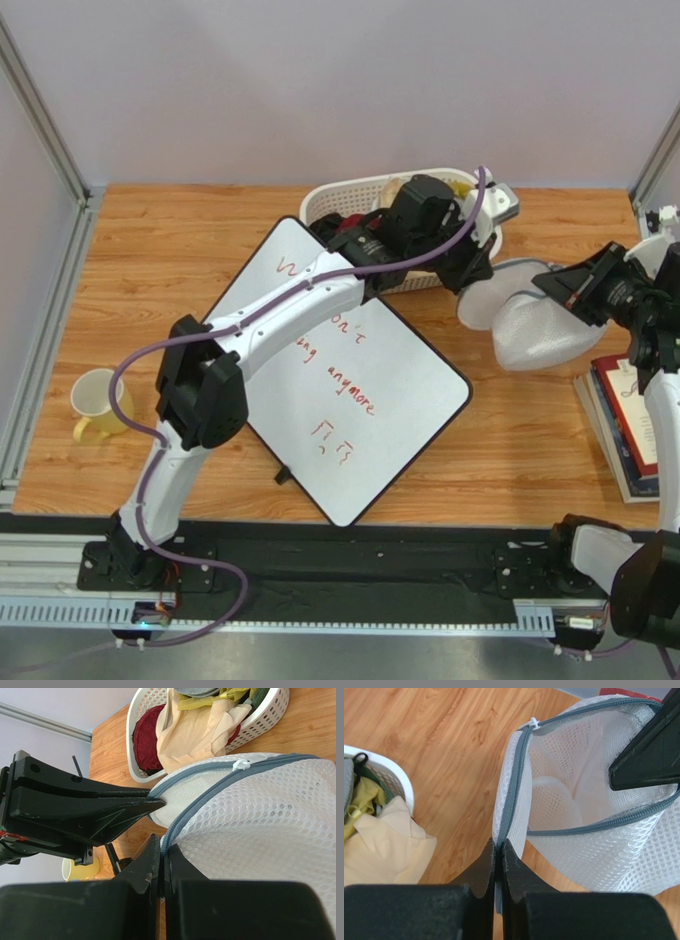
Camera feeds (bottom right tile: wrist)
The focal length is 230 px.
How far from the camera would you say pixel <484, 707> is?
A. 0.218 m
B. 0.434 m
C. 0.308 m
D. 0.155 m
B. 0.434 m

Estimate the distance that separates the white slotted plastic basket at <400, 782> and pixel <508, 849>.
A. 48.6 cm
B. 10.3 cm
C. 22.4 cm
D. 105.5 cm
C. 22.4 cm

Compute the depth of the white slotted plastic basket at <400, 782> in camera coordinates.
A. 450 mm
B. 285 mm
B. 285 mm

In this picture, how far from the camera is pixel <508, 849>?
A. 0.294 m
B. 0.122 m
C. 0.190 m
B. 0.122 m

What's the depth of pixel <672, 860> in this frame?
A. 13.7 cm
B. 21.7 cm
A. 13.7 cm

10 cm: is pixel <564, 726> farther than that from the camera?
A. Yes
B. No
A. Yes

